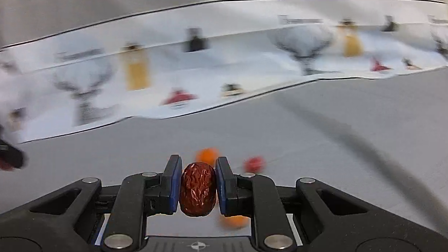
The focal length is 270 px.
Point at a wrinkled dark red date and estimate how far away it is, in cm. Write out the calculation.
Location: (198, 194)
Edges: (197, 161), (197, 217)
Apparent size = 217 - 161 = 56 px
True size ≈ 2.5 cm
Depth = focal length × true size / apparent size = 270 × 2.5 / 56 = 12.1 cm
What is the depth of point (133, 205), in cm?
7.5
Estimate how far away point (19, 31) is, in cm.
64.2
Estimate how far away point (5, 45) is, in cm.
63.8
